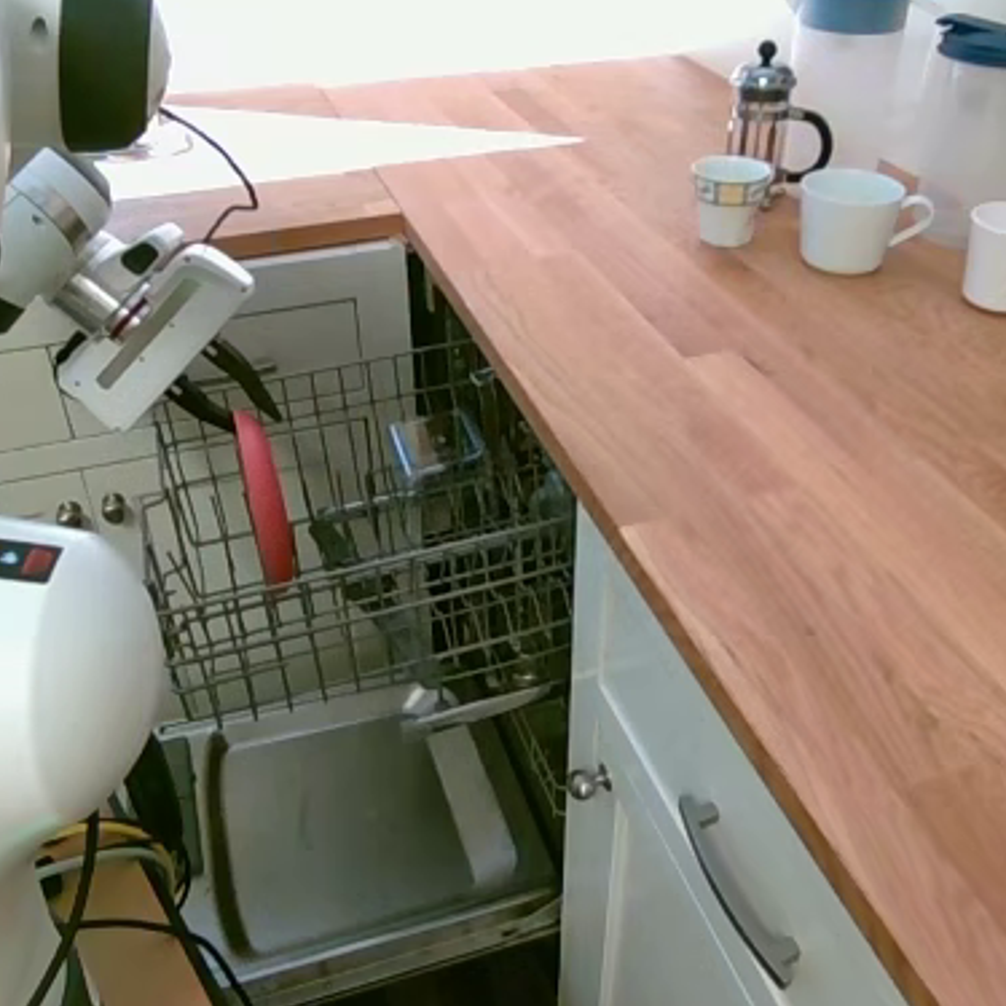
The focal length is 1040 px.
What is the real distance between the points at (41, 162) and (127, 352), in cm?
20.5
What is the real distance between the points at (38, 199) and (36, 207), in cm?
0.7
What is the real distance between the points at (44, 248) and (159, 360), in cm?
17.1
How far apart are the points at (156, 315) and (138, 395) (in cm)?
8.3
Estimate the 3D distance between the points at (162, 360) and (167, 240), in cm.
11.8
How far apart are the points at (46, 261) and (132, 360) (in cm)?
15.5
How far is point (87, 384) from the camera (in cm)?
98.8
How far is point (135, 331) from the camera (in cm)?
97.5
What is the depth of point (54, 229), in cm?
84.2
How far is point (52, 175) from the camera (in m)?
0.84
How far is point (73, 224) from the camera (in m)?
0.85
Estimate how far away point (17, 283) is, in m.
0.83
